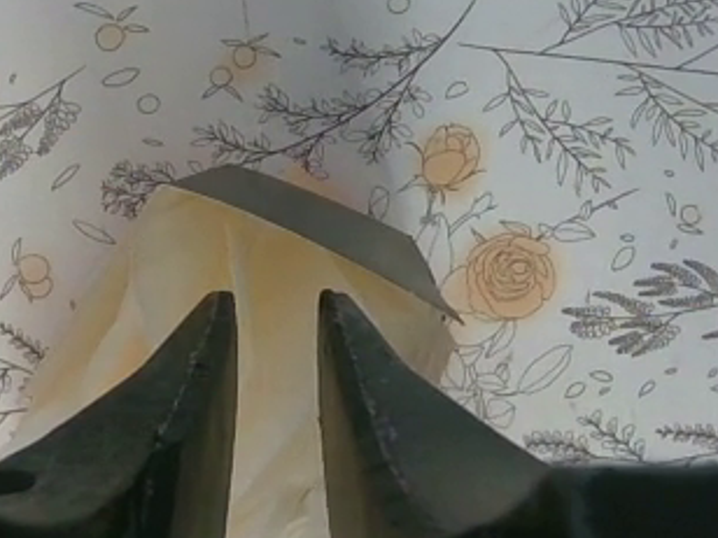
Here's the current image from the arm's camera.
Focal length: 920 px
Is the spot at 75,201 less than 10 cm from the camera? no
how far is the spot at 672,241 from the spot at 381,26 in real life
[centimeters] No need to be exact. roughly 11 cm
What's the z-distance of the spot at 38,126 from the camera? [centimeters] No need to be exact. roughly 26 cm
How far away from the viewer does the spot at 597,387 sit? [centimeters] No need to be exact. roughly 28 cm
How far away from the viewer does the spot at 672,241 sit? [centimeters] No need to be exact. roughly 28 cm
